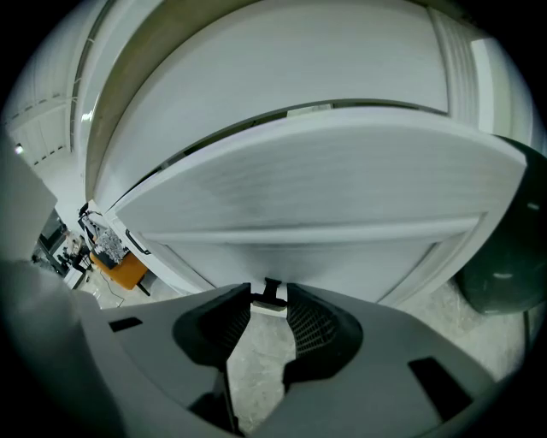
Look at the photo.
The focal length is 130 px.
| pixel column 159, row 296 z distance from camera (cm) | 70 |
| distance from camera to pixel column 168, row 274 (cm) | 42 |
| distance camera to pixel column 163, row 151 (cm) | 10 |
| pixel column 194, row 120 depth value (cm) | 8 |
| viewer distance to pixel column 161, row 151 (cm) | 10 |
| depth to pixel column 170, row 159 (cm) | 10 |
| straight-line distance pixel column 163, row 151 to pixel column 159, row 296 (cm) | 114 |
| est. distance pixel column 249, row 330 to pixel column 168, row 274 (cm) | 45 |
